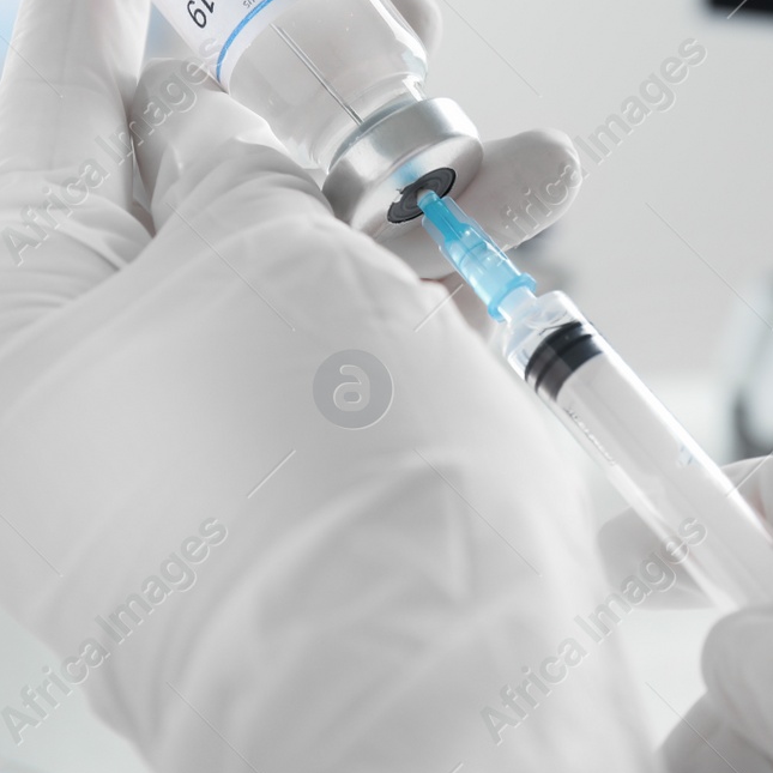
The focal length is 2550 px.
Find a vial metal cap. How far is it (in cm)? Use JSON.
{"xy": [402, 165], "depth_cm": 31.0}
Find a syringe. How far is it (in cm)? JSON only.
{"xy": [628, 432], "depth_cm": 30.5}
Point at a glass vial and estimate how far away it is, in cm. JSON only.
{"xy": [282, 10], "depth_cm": 30.3}
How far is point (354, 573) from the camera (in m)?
0.280
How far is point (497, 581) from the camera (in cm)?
28.4
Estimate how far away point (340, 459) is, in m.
0.286
